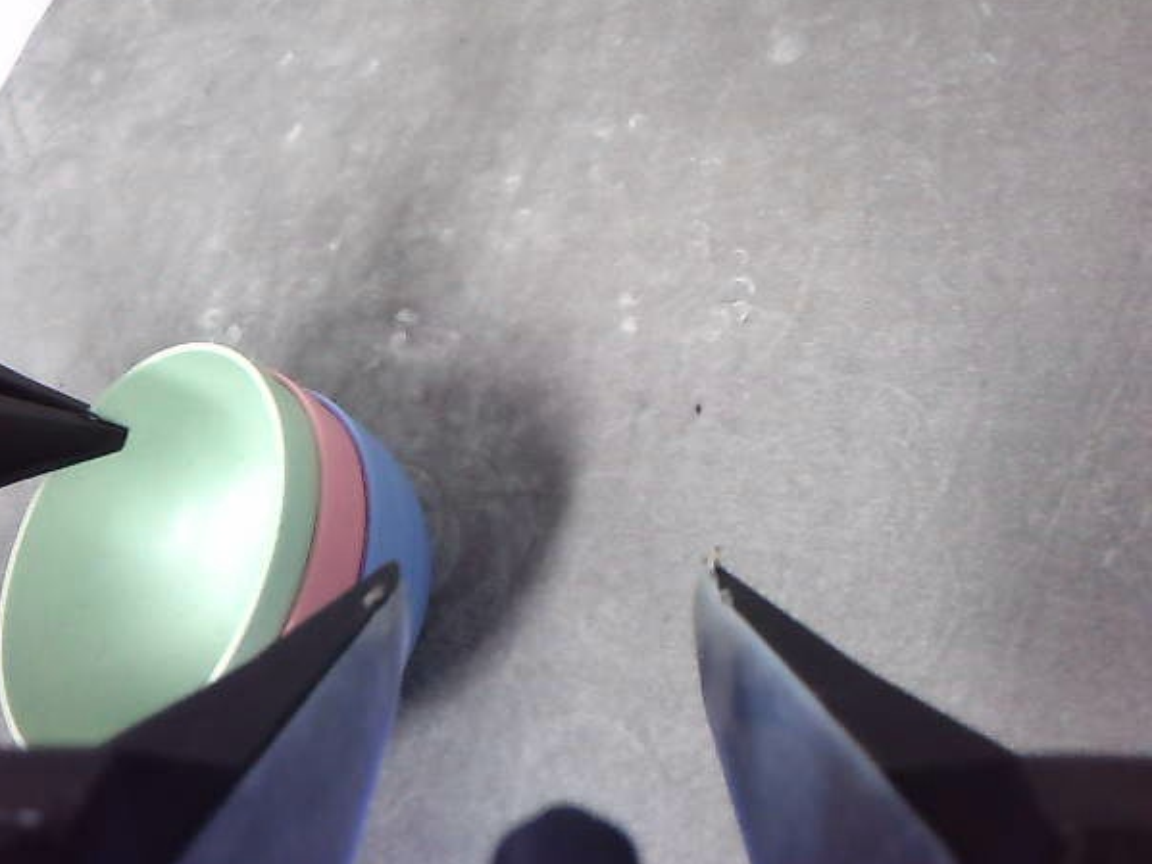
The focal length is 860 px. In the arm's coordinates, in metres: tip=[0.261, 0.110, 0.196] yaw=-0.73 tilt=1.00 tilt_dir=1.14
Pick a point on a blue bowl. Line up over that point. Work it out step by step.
Blue bowl: at (397, 535)
Where the gripper would land: (789, 787)
Error right in the image: about -0.113 m
Error up in the image: about 0.078 m
Image right, in the arm's axes = (cos(yaw), sin(yaw)) = (cos(-0.73), sin(-0.73)) = (0.745, -0.667)
Image up, in the arm's axes = (-sin(yaw), cos(yaw)) = (0.667, 0.745)
Move = error right * image right + error up * image up = -0.113 * (0.745, -0.667) + 0.078 * (0.667, 0.745) = (-0.032, 0.133) m
Goal = tip + move = (0.261, 0.110) + (-0.032, 0.133) = (0.229, 0.243) m
Length of the move = sqrt((-0.032)^2 + 0.133^2) = 0.137 m
Lined up already (within 0.02 m)? 0.137 >= 0.02, so no
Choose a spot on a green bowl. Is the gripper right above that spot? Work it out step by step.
Green bowl: at (158, 555)
Where the gripper would land: (789, 787)
Error right in the image: about -0.223 m
Error up in the image: about 0.089 m
Image right, in the arm's axes = (cos(yaw), sin(yaw)) = (cos(-0.73), sin(-0.73)) = (0.745, -0.667)
Image up, in the arm's axes = (-sin(yaw), cos(yaw)) = (0.667, 0.745)
Move = error right * image right + error up * image up = -0.223 * (0.745, -0.667) + 0.089 * (0.667, 0.745) = (-0.107, 0.215) m
Goal = tip + move = (0.261, 0.110) + (-0.107, 0.215) = (0.154, 0.325) m
Length of the move = sqrt((-0.107)^2 + 0.215^2) = 0.240 m
Lined up (within 0.02 m)? 0.240 >= 0.02, so no
